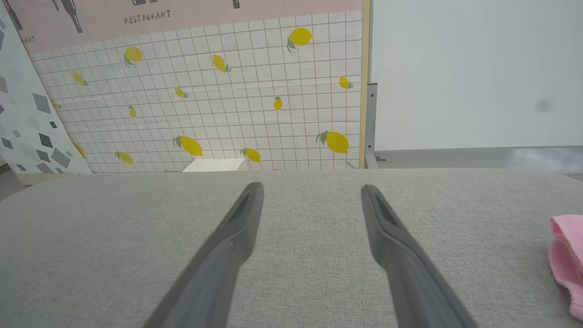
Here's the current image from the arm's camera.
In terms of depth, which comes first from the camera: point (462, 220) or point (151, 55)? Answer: point (462, 220)
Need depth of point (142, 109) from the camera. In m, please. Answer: about 0.977 metres
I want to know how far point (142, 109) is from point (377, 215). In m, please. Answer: about 1.098 metres
